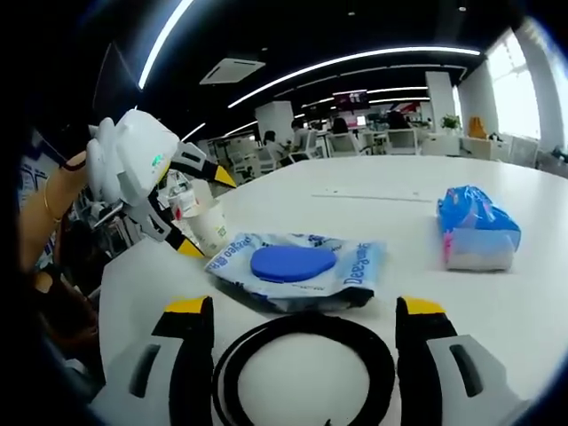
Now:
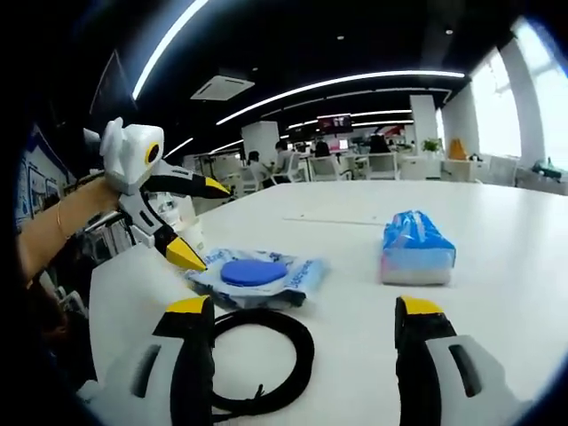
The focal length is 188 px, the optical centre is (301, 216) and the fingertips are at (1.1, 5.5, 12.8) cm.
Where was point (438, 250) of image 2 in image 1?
[506, 232]
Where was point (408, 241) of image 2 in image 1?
[478, 221]
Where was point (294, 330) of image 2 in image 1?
[359, 338]
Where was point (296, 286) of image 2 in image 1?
[360, 281]
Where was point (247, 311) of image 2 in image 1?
[292, 316]
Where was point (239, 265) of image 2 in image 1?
[273, 254]
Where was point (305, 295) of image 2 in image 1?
[373, 293]
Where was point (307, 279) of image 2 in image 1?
[370, 270]
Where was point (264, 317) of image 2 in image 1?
[318, 323]
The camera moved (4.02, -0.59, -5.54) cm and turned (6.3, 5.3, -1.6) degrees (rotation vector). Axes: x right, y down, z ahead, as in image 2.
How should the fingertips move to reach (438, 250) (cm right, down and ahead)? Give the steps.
Match in image 1: (506, 232)
Lens distortion: too large to triangulate
Depth by eye ≈ 18.0 cm
Right of the camera ≈ 16.5 cm
Down from the camera ≈ 4.1 cm
Offset = (right, down, depth) − fingertips = (16.5, 4.1, 18.0) − (1.1, 5.5, 12.8) = (15.4, -1.4, 5.2) cm
Between the fingers? no
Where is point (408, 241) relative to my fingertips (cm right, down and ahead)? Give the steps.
Match in image 1: (478, 221)
Lens distortion: too large to triangulate
Depth by eye ≈ 19.9 cm
Right of the camera ≈ 12.9 cm
Down from the camera ≈ 3.1 cm
Offset = (right, down, depth) − fingertips = (12.9, 3.1, 19.9) − (1.1, 5.5, 12.8) = (11.8, -2.4, 7.1) cm
Between the fingers? no
